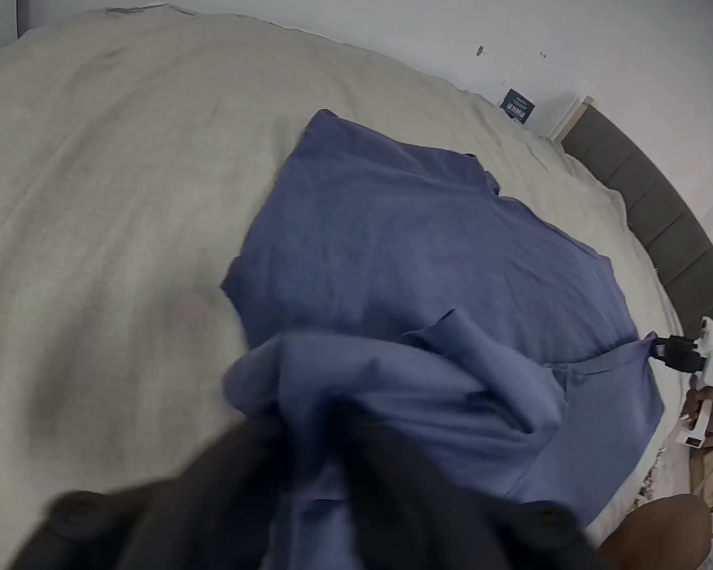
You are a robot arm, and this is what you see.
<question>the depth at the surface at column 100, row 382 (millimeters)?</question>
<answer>Depth: 90 mm.</answer>
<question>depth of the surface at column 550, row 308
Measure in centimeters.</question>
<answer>Roughly 24.9 cm from the viewpoint.</answer>
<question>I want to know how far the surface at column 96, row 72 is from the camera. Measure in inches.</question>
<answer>7.3 in from the camera.</answer>
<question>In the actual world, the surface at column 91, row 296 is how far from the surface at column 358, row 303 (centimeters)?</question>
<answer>The distance is about 14.3 cm.</answer>
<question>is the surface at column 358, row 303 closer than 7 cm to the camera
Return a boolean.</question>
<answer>False</answer>
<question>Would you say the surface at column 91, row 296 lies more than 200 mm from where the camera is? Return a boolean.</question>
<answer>False</answer>
